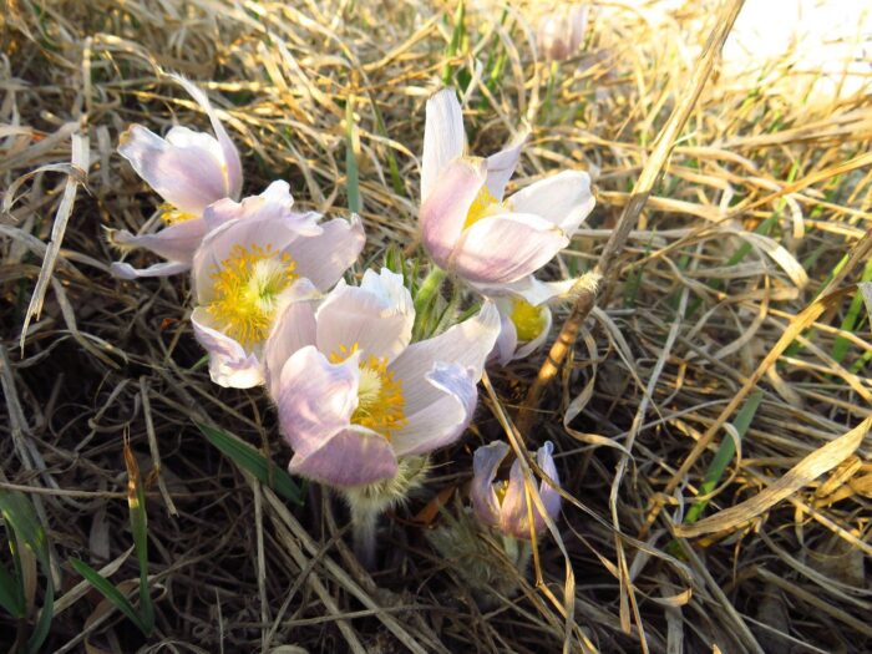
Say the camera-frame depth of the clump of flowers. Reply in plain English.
The camera sees the clump of flowers at a depth of 24.9 centimeters.
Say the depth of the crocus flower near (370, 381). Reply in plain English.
The camera sees the crocus flower near (370, 381) at a depth of 25.0 centimeters.
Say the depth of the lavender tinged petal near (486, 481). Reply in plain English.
The camera sees the lavender tinged petal near (486, 481) at a depth of 26.9 centimeters.
